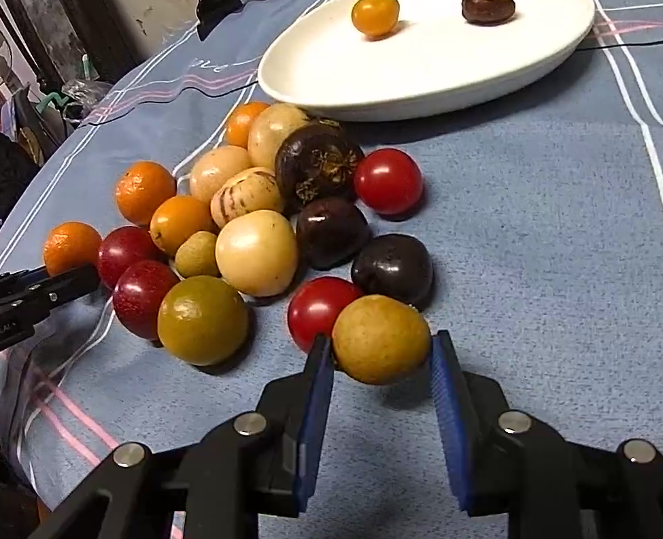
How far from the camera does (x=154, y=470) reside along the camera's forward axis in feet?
0.23

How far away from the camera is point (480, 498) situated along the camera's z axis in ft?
0.20

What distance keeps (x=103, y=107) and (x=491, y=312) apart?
2.077 ft

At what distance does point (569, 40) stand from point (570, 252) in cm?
12.7

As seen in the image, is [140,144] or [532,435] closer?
[532,435]

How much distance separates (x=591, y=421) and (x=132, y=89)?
64.9 cm

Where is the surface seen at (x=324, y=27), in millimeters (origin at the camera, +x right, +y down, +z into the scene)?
(-12, -221, 340)

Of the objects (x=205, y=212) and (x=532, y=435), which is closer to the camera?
(x=532, y=435)

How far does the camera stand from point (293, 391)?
0.09 metres

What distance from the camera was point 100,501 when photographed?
58 millimetres

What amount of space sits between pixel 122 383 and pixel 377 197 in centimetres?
16.2

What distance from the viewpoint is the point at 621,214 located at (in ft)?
0.46

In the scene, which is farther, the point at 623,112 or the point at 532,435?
the point at 623,112

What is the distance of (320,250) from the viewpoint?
18.1cm

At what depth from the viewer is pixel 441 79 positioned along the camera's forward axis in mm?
241

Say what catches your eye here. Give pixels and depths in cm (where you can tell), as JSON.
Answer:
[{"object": "dark plum", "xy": [391, 270], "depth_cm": 15.1}, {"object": "white plate", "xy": [457, 80]}, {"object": "red tomato", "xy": [321, 310], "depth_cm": 14.6}, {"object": "small tan fruit", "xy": [380, 338], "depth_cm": 11.0}]

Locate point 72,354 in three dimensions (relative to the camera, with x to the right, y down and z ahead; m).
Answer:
(-0.168, 0.056, 0.228)

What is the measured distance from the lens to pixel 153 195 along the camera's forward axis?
0.877 feet
